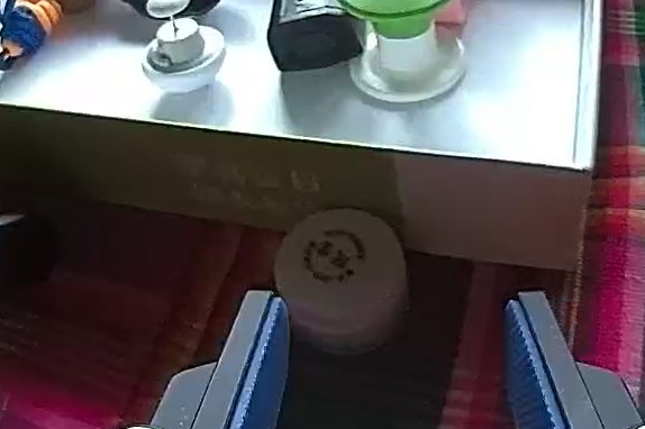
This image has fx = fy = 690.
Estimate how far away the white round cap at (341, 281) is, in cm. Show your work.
Physical size ≈ 3.0 cm
Endpoints: (329, 210), (353, 353)
Apparent size = √((353 − 329)² + (353 − 210)²) = 145 px
Depth = focal length × physical size / apparent size = 690 × 3.0 / 145 = 14.3 cm
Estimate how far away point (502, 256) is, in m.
0.150
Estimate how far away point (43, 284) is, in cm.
16.2
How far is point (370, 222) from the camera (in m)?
0.144
